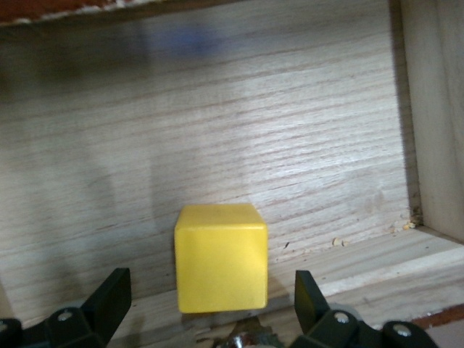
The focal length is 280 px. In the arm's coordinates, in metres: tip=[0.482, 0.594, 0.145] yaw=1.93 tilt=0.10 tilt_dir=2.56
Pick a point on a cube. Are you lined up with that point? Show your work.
Cube: at (221, 258)
Going straight down, the gripper lands at: (215, 277)
Error right in the image ≈ 0.002 m
Error up in the image ≈ 0.017 m
Image right, in the arm's axes = (cos(yaw), sin(yaw)) = (cos(1.93), sin(1.93)) = (-0.352, 0.936)
Image up, in the arm's axes = (-sin(yaw), cos(yaw)) = (-0.936, -0.352)
Move = error right · image right + error up · image up = 0.002 · (-0.352, 0.936) + 0.017 · (-0.936, -0.352) = (-0.017, -0.004) m
New position = tip + move = (0.482, 0.594) + (-0.017, -0.004) = (0.465, 0.590) m
Length of the move = √((-0.017)² + (-0.004)²) = 0.017 m
Lined up (within 0.02 m)? 0.017 < 0.02, so yes
